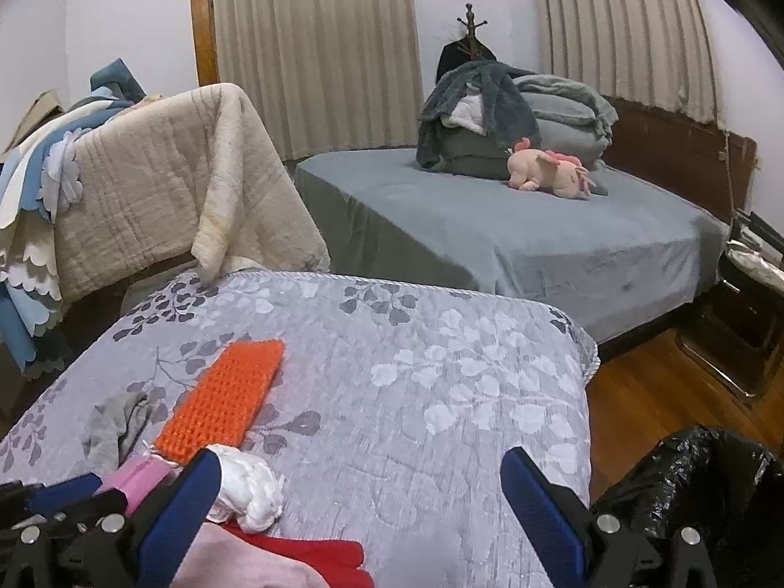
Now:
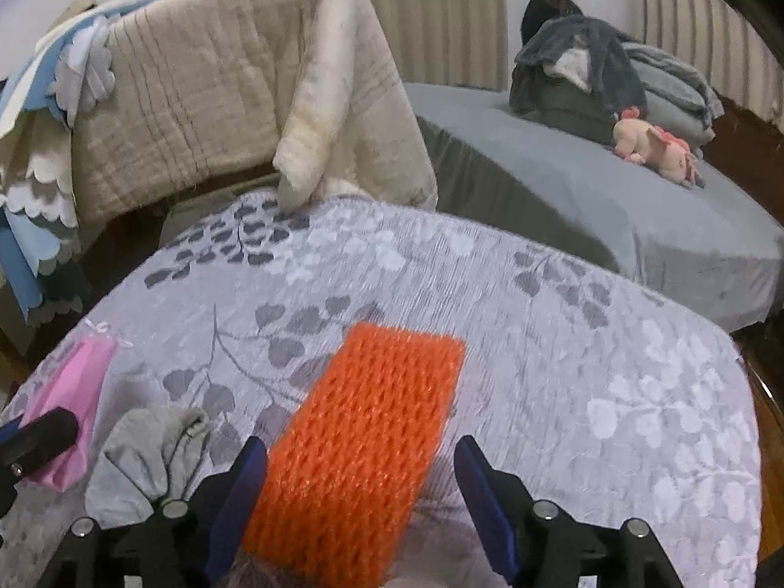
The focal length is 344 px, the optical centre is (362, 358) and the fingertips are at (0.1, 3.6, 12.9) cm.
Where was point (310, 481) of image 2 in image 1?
[196, 417]
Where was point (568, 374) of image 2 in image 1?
[363, 353]
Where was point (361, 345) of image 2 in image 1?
[229, 353]
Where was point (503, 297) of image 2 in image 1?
[329, 317]
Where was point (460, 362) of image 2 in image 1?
[281, 353]
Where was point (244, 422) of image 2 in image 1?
[170, 402]
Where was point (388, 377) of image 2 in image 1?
[240, 366]
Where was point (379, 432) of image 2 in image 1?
[232, 393]
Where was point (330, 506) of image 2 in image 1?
[203, 428]
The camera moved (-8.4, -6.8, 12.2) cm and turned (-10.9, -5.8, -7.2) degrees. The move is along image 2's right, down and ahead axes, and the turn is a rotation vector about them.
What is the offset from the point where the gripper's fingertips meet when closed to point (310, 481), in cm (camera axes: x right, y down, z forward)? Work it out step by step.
Match in image 1: (196, 417)
Lens distortion: large, but it has little effect on this depth
Corrected for the turn = (196, 417) rotated by (10.9, 5.8, 7.2) degrees = (237, 332)
Disparity in y = 332 − 481 = -149 px
Pixels from centre = 332 − 358 = -26 px
Depth = (focal length × move down − pixels from centre × move ahead) ÷ disparity = (344 × (-6.8) − (-26) × 12.2) ÷ (-149) = (-2339.2 − (-317.2)) ÷ (-149) = -2022 ÷ (-149) = 13.6 cm
Right of the camera ≈ -2.1 cm
Down from the camera ≈ 5.2 cm
Offset = (right, down, depth) − fingertips = (-2.1, 5.2, 13.6) − (0.1, 3.6, 12.9) = (-2.2, 1.6, 0.7) cm
If I closed now, would that point be between the fingertips? maybe
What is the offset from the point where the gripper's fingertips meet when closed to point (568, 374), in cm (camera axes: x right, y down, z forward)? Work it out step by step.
Match in image 1: (363, 353)
Lens distortion: too large to triangulate
Depth by eye ≈ 17.3 cm
Right of the camera ≈ 12.0 cm
Down from the camera ≈ 0.9 cm
Offset = (right, down, depth) − fingertips = (12.0, 0.9, 17.3) − (0.1, 3.6, 12.9) = (11.9, -2.7, 4.4) cm
If I closed now, would that point be between the fingertips? no
